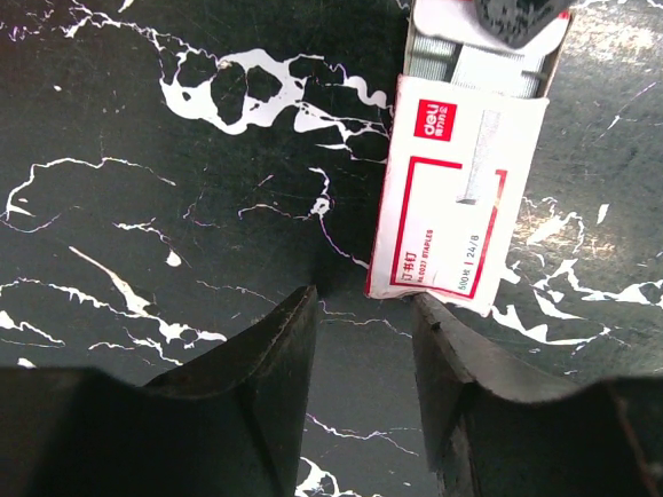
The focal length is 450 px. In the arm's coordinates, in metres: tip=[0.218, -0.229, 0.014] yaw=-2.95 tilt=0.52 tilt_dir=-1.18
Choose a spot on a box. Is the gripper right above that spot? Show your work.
Box: pixel (472, 94)
Where the gripper would land: (364, 292)
Gap right in the picture ≈ 0.029 m
Gap up in the picture ≈ 0.067 m
Picture right, in the arm's axes = (cos(yaw), sin(yaw)) = (cos(-2.95), sin(-2.95)) = (-0.982, -0.190)
Picture up, in the arm's axes = (-sin(yaw), cos(yaw)) = (0.190, -0.982)
Move = gap right × picture right + gap up × picture up = 0.029 × (-0.982, -0.190) + 0.067 × (0.190, -0.982) = (-0.016, -0.071) m
Goal = tip + move = (0.218, -0.229) + (-0.016, -0.071) = (0.202, -0.300) m
Length of the move = √((-0.016)² + (-0.071)²) = 0.073 m
Lined up (within 0.02 m)? 0.073 ≥ 0.02, so no
